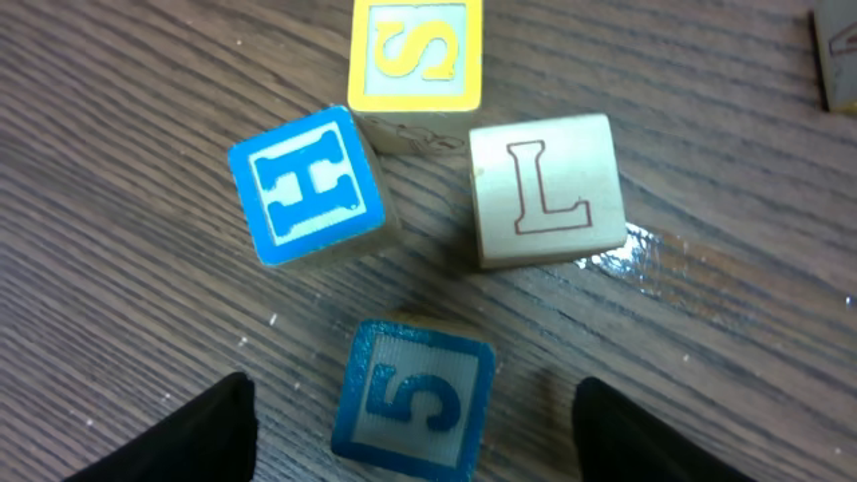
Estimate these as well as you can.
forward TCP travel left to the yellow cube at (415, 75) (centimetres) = 3.4
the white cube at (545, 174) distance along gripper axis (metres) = 0.019
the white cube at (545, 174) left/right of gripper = right
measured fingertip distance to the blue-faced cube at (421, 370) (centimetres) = 1.0
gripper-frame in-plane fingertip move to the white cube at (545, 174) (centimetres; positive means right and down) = [2.6, -4.5]
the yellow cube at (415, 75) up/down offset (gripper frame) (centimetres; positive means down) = -6.4
